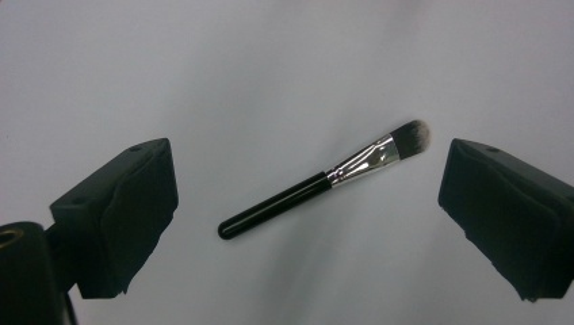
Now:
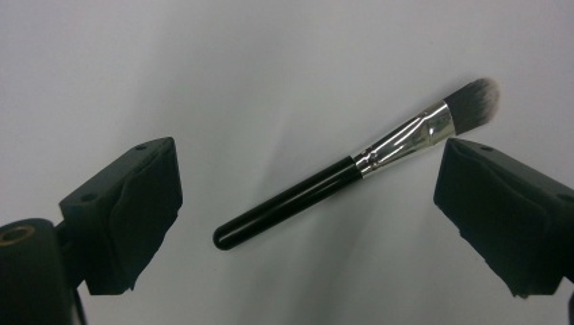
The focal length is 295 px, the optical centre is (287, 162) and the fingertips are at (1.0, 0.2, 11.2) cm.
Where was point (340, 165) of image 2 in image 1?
[316, 177]
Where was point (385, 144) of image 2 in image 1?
[348, 163]
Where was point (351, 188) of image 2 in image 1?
[325, 195]
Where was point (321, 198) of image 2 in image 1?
[301, 201]
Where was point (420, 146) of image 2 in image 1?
[375, 166]
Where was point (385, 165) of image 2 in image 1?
[348, 179]
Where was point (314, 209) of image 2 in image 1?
[296, 210]
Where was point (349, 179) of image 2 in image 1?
[322, 188]
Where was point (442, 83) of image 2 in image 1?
[387, 122]
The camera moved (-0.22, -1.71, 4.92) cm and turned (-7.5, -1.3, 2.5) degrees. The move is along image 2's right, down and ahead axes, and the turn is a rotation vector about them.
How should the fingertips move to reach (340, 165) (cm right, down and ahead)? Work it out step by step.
Same point in image 1: (316, 177)
Lens distortion: small
Without the rotation = (316, 177) rotated by (7.5, 1.3, -2.5) degrees = (323, 137)
Disparity in y = 137 - 165 = -28 px
Pixels from centre = 137 - 162 = -25 px
Depth = (focal length × move down - pixels from centre × move ahead) / disparity = (295 × (-1.71) - (-25) × 4.92) / (-28) = (-504.45 - (-123)) / (-28) = -381.45 / (-28) = 13.6 cm
Right of the camera = (x - centre x) × depth / focal length = (340 - 287) × 13.6 / 295 = 2.4 cm
Down from the camera = (y - centre y) × depth / focal length = (165 - 162) × 13.6 / 295 = 0.1 cm
Offset = (right, down, depth) - fingertips = (2.4, 0.1, 13.6) - (1.0, 0.2, 11.2) = (1.4, -0.1, 2.4) cm
Between the fingers? no
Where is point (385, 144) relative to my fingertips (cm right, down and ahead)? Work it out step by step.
Same point in image 1: (348, 163)
Lens distortion: small
Without the rotation = (348, 163) rotated by (7.5, 1.3, -2.5) degrees = (355, 121)
Disparity in x = 355 - 385 = -30 px
Pixels from centre = 355 - 287 = 68 px
Depth = (focal length × move right - pixels from centre × move ahead) / disparity = (295 × (-0.22) - 68 × 4.92) / (-30) = (-64.9 - 334.56) / (-30) = -399.46 / (-30) = 13.3 cm
Right of the camera = (x - centre x) × depth / focal length = (385 - 287) × 13.3 / 295 = 4.4 cm
Down from the camera = (y - centre y) × depth / focal length = (144 - 162) × 13.3 / 295 = -0.8 cm
Offset = (right, down, depth) - fingertips = (4.4, -0.8, 13.3) - (1.0, 0.2, 11.2) = (3.4, -1.0, 2.1) cm
Between the fingers? no
